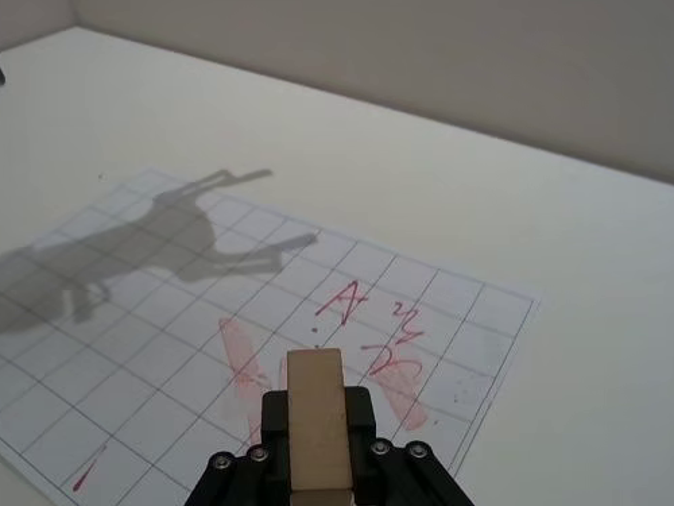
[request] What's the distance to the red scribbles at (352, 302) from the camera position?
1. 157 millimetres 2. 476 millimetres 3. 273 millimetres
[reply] 3
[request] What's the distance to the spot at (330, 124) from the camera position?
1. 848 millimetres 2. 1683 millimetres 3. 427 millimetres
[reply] 3
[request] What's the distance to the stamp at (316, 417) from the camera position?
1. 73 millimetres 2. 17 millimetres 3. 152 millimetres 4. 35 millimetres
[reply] 3
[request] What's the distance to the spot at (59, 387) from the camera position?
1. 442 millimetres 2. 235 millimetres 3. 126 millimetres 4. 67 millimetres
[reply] 2
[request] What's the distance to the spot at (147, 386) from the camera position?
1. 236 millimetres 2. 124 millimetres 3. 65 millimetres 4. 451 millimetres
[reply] 1
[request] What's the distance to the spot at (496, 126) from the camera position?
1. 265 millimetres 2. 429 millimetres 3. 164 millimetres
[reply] 2
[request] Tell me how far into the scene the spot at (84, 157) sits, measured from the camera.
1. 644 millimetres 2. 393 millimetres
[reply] 2
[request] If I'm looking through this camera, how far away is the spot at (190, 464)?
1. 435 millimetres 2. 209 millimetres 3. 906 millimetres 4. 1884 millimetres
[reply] 2
